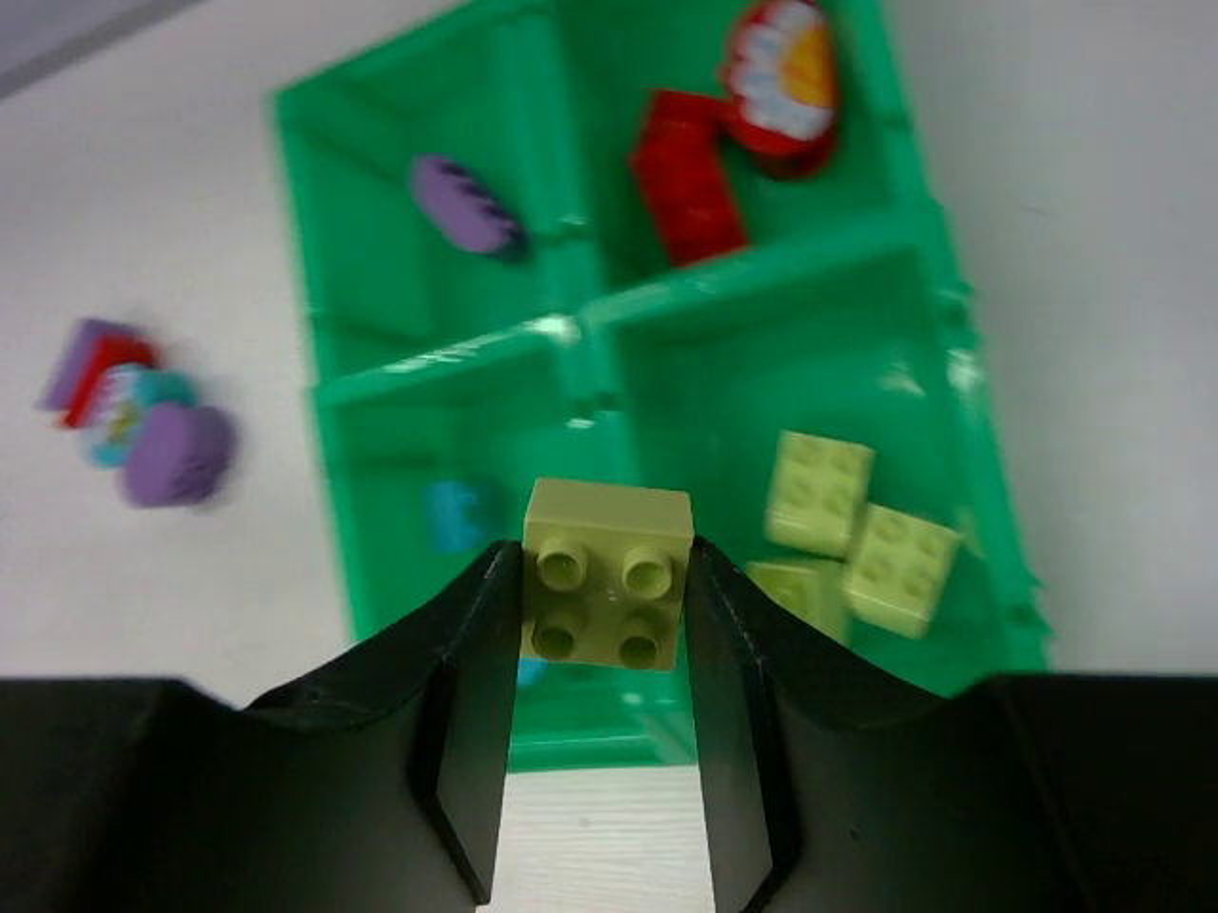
The real width of the matching brick is roughly 1.4 inches.
The direct distance between the yellow-green brick at (606, 571) and the matching brick at (838, 524) works out to 6.8 inches.
As for the matching brick and the yellow-green brick, the farther away is the matching brick.
